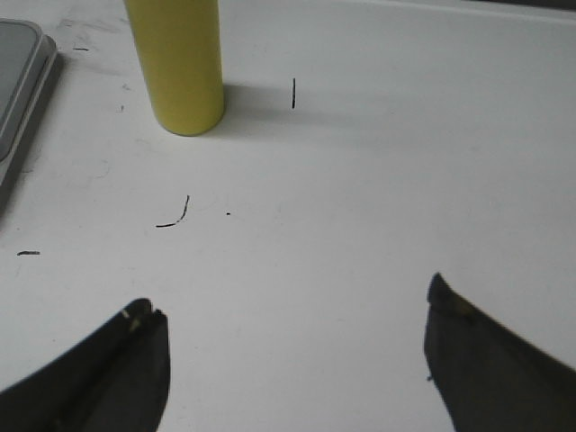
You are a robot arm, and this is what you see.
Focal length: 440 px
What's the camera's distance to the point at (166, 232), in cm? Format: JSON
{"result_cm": 34.6}

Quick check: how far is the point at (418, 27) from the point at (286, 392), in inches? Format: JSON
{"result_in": 15.9}

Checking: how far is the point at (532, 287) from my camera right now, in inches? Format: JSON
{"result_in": 13.7}

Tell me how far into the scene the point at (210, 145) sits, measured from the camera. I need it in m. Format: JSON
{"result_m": 0.390}

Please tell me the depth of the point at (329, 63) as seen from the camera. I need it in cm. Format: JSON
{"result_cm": 45.3}

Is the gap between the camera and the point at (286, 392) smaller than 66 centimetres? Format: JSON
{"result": true}

